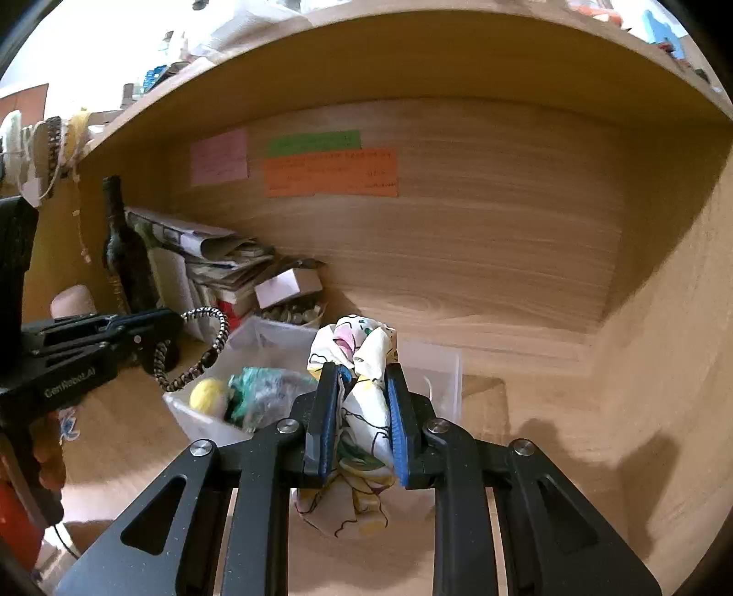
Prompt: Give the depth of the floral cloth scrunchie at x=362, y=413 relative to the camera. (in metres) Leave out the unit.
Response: 0.099

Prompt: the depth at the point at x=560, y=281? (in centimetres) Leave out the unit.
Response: 28.2

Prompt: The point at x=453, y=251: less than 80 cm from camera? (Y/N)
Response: Y

